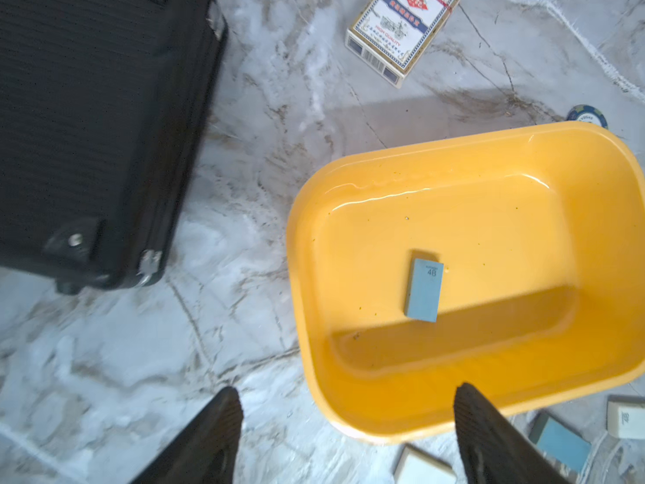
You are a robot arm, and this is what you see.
Turn the image upside down: which of the white eraser at <635, 421> or the teal eraser at <427, 271> would now appear lower?
1) the white eraser
2) the teal eraser
2
Would the left-right distance between the white eraser at <635, 421> and the teal eraser at <427, 271> start shrinking if the white eraser at <635, 421> rolled toward the left of the picture?
1) yes
2) no
1
In a mirrored, selfie-style preview of this shot, which way from the teal eraser at <427, 271> is the white eraser at <635, 421>: left or right?
1) left
2) right
1
Would shoving the cream-white eraser at <420, 468> leftward bring it closer to the middle of the picture?
1) yes
2) no
1
Which side of the photo is the cream-white eraser at <420, 468> on, right or left?
1) right
2) left
1
